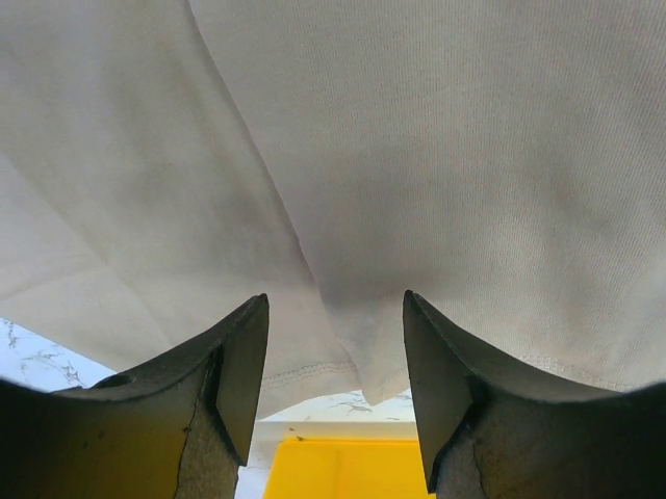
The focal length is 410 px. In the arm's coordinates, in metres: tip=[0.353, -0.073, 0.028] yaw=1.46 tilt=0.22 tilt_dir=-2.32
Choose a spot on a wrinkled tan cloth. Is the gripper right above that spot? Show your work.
Wrinkled tan cloth: at (327, 156)
Where the gripper would land: (341, 272)
Gap right in the picture ≈ -0.005 m
Gap up in the picture ≈ 0.051 m
Picture right, in the arm's axes = (cos(yaw), sin(yaw)) = (cos(1.46), sin(1.46)) = (0.111, 0.994)
Picture up, in the arm's axes = (-sin(yaw), cos(yaw)) = (-0.994, 0.111)
Move = gap right * picture right + gap up * picture up = -0.005 * (0.111, 0.994) + 0.051 * (-0.994, 0.111) = (-0.051, 0.001) m
New position = tip + move = (0.353, -0.073) + (-0.051, 0.001) = (0.302, -0.072) m
Length of the move = sqrt((-0.051)^2 + 0.001^2) = 0.051 m
Lined up (within 0.02 m)? 0.051 >= 0.02, so no
